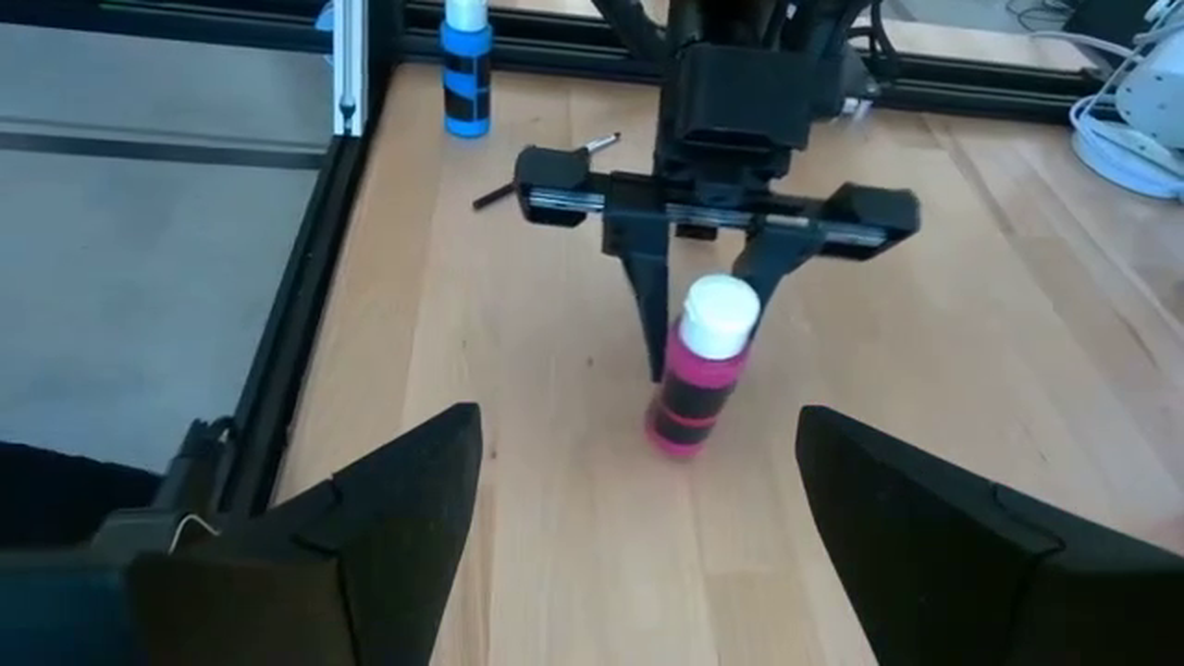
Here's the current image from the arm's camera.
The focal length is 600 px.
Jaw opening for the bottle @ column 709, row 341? Somewhere near 0.030 m.
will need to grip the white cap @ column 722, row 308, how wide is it About 0.026 m, judging by the image.
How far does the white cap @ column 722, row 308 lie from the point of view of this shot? Depth: 0.224 m.
